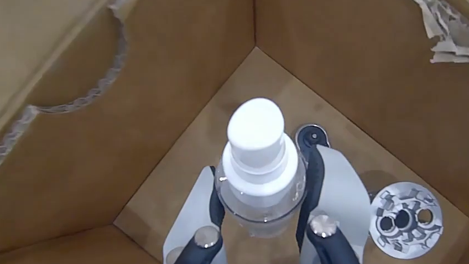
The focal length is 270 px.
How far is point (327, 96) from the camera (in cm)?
24.3
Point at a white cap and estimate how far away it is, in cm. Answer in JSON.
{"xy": [260, 157], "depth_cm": 7.7}
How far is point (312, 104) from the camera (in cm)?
25.7
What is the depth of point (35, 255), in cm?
15.9
